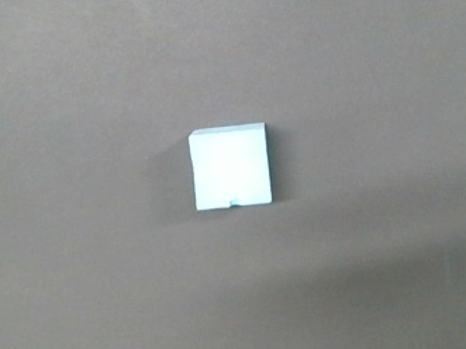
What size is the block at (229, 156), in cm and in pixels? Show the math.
Real span ≈ 6.2 cm
Endpoints: (226, 127), (234, 205)
Span in pixels = sqrt((234 - 226)^2 + (205 - 127)^2) = 78 px
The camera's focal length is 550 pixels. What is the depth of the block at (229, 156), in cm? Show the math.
Depth = focal length * real span / span in pixels = 550 * 6.2 / 78 = 43.7 cm
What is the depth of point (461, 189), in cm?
48.9
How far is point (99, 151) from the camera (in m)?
0.483
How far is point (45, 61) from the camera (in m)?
0.467
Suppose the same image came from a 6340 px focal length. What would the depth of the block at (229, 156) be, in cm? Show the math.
Depth = focal length * real span / span in pixels = 6340 * 6.2 / 78 = 503.9 cm
